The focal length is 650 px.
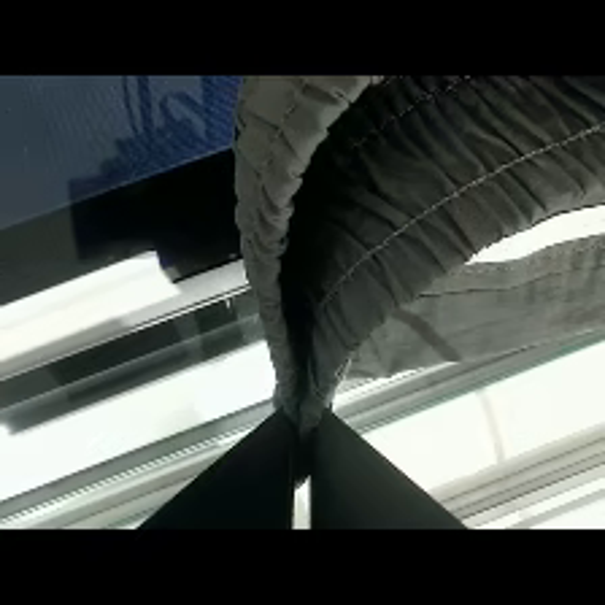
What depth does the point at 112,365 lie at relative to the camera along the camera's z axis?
23.5 cm

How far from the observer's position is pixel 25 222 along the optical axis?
0.206m

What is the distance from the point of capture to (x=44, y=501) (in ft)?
0.843

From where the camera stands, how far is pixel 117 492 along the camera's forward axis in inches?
10.21

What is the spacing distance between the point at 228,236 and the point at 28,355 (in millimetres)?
82

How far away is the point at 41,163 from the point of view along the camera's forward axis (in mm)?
198

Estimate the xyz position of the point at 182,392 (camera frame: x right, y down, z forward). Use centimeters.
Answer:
(-3.7, 3.0, 24.4)

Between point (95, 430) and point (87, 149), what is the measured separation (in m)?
0.106

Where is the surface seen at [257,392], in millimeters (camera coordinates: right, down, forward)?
(-9, 31, 249)

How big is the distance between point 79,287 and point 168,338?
36 millimetres

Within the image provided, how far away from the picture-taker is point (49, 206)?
20.5 centimetres

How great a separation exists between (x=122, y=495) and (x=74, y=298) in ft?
0.289

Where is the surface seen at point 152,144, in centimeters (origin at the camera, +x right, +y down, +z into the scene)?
(-4.0, -5.2, 20.2)

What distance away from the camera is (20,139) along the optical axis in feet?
0.637

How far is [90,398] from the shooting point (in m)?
0.239

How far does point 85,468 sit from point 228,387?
0.065 meters

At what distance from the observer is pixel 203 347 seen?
237 mm
